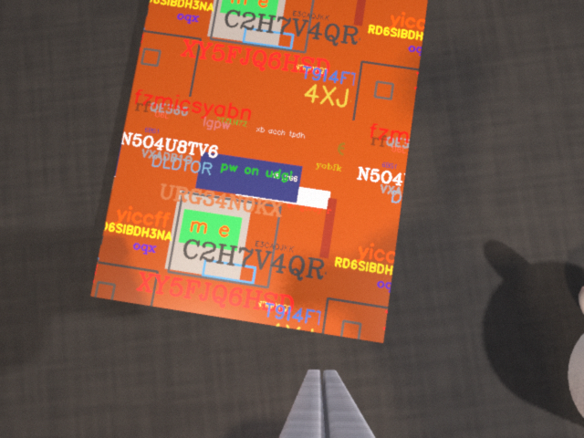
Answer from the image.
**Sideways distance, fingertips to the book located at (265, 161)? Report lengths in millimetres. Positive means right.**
-25

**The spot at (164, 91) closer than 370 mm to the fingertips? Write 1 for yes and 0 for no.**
1

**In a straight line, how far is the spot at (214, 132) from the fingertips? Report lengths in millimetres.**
160

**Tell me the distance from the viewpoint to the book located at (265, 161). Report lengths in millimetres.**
238

